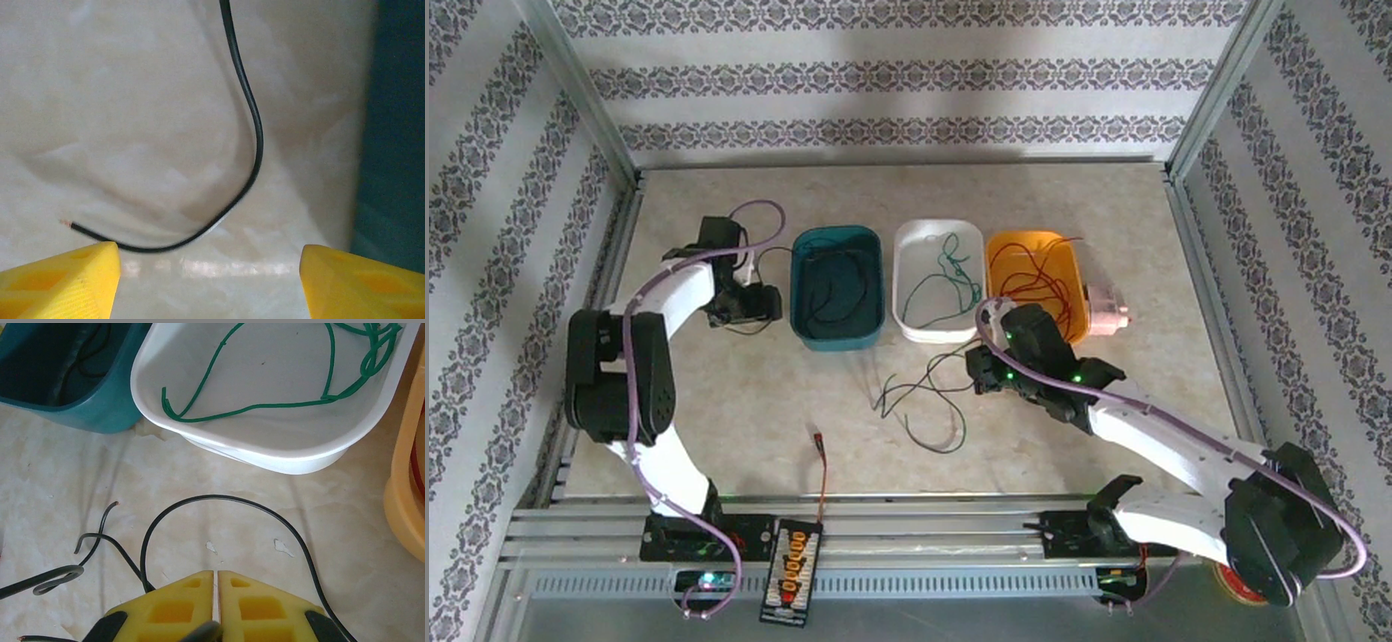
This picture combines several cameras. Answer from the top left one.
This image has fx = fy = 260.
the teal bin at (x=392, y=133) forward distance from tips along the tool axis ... 0.034 metres
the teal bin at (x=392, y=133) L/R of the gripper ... Right
